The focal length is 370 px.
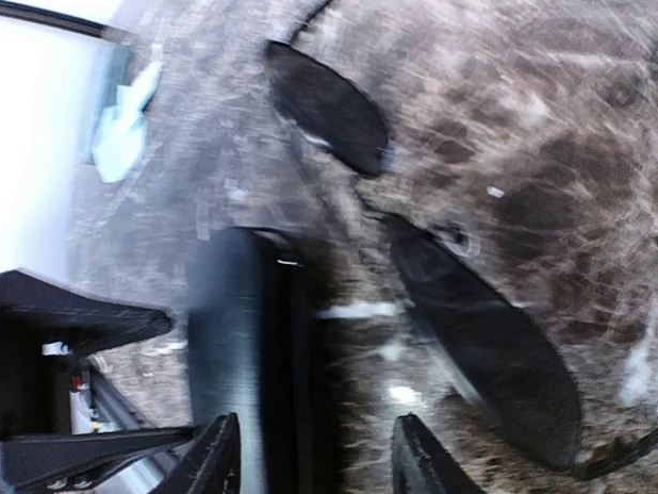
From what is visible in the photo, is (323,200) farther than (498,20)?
Yes

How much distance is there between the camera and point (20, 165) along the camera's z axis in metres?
0.568

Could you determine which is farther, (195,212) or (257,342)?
(195,212)

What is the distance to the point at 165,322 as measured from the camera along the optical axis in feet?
0.463

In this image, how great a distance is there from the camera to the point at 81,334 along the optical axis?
0.433 feet

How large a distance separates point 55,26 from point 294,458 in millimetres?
1025

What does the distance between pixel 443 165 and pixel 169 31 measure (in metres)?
0.323

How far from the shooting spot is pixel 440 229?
10.9cm

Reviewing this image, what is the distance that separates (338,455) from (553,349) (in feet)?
0.299

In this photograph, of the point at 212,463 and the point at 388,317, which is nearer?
the point at 212,463

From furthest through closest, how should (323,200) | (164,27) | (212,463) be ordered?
(164,27) → (323,200) → (212,463)

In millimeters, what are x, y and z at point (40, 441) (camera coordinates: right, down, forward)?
(-107, 73, 93)

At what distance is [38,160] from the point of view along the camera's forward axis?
597 mm

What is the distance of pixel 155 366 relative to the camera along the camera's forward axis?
249 millimetres

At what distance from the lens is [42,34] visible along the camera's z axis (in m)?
0.585

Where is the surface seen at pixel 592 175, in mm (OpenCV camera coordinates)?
(70, -19, 78)

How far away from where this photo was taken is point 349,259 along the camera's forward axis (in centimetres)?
13.2

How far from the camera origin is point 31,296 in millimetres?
120

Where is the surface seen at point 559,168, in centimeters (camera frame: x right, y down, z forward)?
(6.3, -2.1, 8.5)

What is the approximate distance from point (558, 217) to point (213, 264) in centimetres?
11.8

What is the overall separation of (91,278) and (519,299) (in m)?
0.498

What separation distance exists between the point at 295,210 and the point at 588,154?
11.2cm

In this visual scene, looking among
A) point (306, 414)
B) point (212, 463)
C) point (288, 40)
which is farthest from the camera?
point (288, 40)
